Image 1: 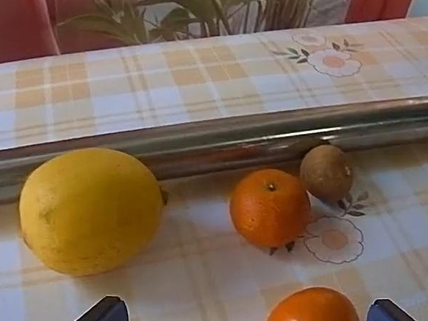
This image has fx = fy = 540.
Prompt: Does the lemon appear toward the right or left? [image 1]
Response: left

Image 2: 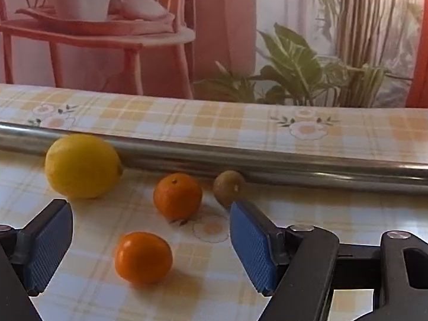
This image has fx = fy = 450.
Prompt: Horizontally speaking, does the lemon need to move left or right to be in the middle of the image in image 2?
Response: right

